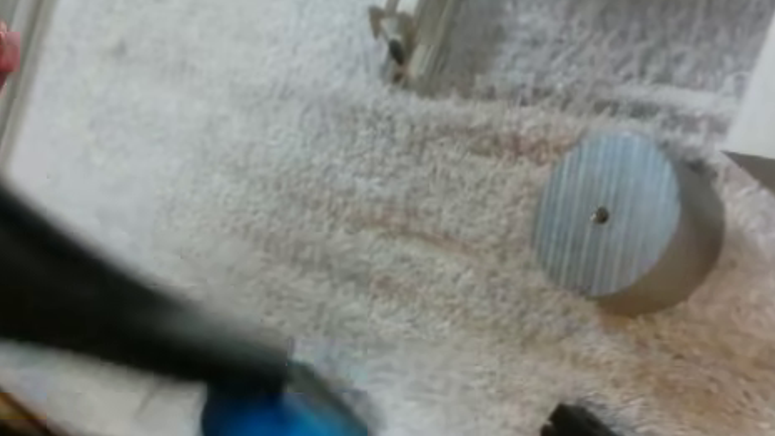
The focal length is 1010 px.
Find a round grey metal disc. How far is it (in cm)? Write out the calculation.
Pixel: (620, 219)
Edges: (547, 182), (714, 266)
Size in the image = sqrt((714 - 547)**2 + (266 - 182)**2) = 187 px
Physical size ~ 5.6 cm
Distance from the camera = focal length * physical size / size in the image = 1010 * 5.6 / 187 = 30.2 cm
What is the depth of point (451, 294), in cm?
37.1
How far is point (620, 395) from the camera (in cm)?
32.0
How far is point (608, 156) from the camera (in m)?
0.304
